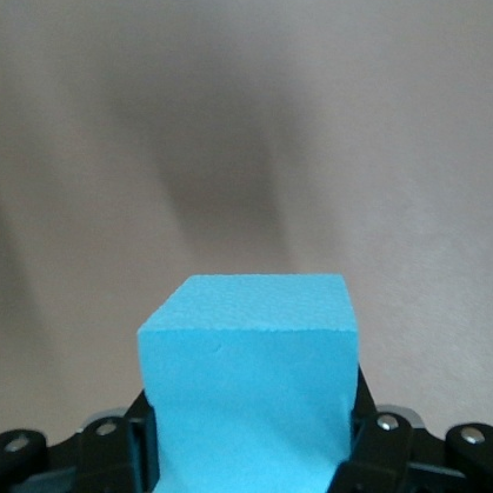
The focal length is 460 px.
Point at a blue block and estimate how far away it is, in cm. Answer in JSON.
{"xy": [250, 357], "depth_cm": 11.5}
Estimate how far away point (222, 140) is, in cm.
30.7
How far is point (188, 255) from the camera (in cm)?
31.4
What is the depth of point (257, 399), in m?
0.12
